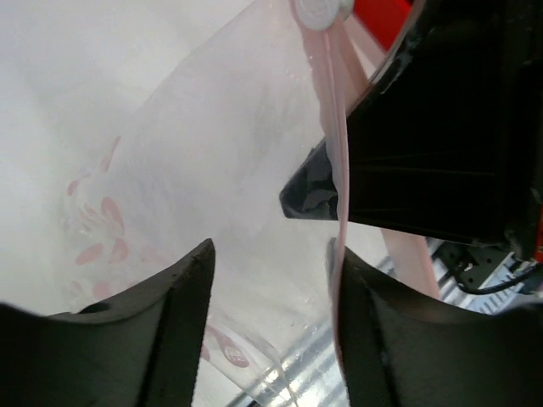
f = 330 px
Q: What's the depth of the zipper strip at (338, 170) in this frame?
A: 127 millimeters
Q: How far does the camera sit from the spot at pixel (27, 99)?
A: 360 millimeters
Q: What's farther from the viewpoint: the spot at pixel (382, 317) or the spot at pixel (92, 242)?
A: The spot at pixel (92, 242)
Q: The spot at pixel (59, 131) or the spot at pixel (400, 288), farther from camera?
A: The spot at pixel (59, 131)
Q: Find the depth of the spot at pixel (29, 69).
A: 367 millimeters
Q: Depth estimate for the spot at pixel (47, 111), please.
A: 362 millimeters
